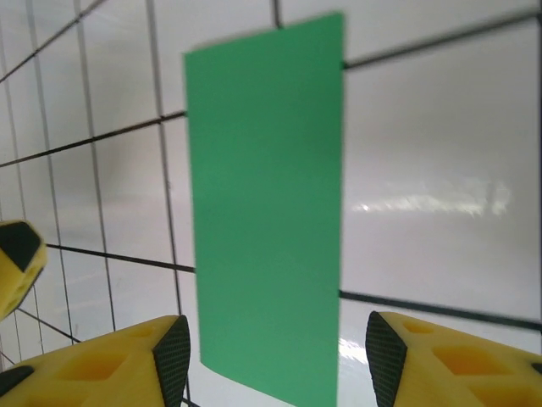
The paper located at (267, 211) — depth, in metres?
0.176 m.
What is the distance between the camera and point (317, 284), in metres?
0.162 m.
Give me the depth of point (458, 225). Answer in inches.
4.8 in.
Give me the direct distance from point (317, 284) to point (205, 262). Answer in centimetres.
8.0 cm.
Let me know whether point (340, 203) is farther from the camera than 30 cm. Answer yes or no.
No.
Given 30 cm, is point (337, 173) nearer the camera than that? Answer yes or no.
Yes.
